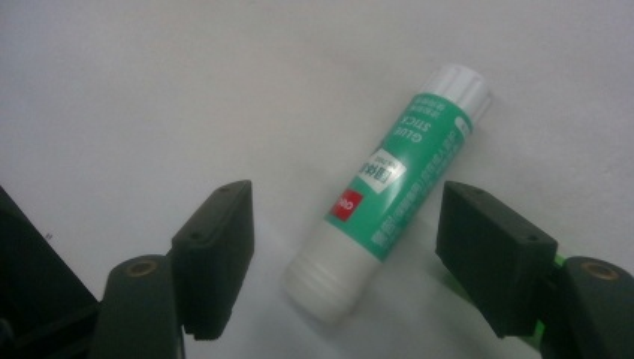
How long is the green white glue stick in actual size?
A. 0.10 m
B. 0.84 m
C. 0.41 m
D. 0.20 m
A. 0.10 m
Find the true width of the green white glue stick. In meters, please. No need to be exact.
0.02 m
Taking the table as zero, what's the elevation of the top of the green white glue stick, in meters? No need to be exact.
0.03 m
